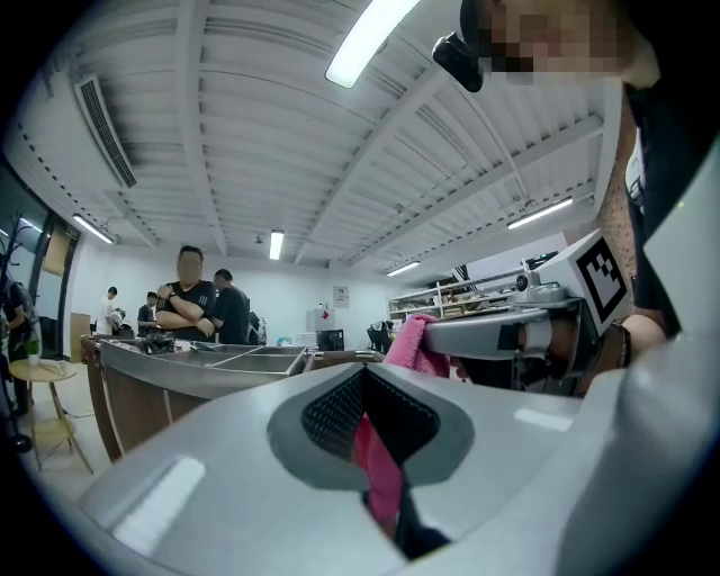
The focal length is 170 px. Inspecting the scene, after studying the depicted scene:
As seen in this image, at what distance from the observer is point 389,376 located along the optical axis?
0.086m

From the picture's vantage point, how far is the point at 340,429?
0.246ft

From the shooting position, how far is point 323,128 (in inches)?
59.59

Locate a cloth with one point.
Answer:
(411, 343)

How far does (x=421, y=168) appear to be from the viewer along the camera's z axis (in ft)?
6.918

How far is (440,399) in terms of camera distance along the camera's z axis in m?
0.060

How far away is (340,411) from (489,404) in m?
0.071

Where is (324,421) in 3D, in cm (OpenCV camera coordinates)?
(-1.8, 6.7, 6.7)

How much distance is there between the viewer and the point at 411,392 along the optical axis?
6.9 cm

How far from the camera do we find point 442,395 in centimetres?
6.2

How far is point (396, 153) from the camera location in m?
1.877

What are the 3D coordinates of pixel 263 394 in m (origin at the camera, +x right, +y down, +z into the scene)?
(-0.044, 0.051, 0.061)
